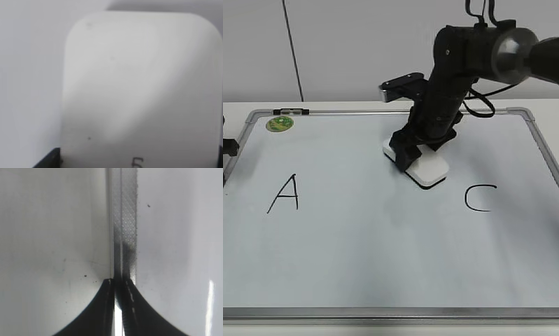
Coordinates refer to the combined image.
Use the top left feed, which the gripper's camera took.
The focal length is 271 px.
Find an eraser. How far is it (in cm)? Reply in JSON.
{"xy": [139, 111], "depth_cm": 10.6}
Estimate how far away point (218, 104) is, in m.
0.105
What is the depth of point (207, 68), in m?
0.105
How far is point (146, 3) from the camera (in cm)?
13.4
